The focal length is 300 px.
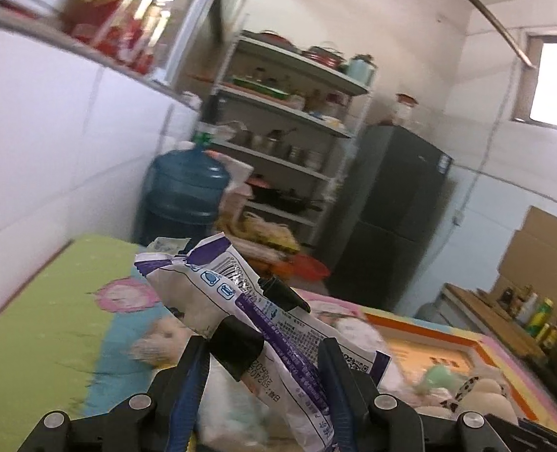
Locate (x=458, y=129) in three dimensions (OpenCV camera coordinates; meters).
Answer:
(1.554, -0.890, 2.194)

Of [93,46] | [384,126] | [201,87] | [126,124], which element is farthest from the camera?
[384,126]

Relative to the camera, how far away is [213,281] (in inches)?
4.27

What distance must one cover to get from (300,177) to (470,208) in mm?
1345

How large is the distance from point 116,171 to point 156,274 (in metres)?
0.558

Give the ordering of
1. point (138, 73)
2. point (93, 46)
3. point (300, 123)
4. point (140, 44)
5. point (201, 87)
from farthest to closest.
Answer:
point (300, 123) → point (201, 87) → point (138, 73) → point (140, 44) → point (93, 46)

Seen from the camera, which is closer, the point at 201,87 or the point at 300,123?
the point at 201,87

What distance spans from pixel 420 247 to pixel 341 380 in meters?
2.412

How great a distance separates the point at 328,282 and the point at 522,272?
136.2 cm

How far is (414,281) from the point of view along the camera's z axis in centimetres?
226.9

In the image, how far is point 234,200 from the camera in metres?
1.468

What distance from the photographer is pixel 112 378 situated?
0.198m

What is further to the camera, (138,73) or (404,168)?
(404,168)

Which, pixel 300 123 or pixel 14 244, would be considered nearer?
pixel 14 244

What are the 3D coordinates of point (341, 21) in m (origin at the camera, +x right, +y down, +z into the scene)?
(0.527, -1.720, 2.045)

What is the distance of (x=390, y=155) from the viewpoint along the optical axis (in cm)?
192.3

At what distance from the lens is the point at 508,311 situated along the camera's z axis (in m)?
1.297

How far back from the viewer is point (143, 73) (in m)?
0.503

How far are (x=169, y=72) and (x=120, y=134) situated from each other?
68.4 centimetres

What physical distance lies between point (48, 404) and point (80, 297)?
149 millimetres

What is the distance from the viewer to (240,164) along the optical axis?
1.379 metres

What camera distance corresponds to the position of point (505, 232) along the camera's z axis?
1.558 meters

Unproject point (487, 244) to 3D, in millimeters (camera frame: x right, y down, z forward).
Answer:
(1415, 74, 1681)
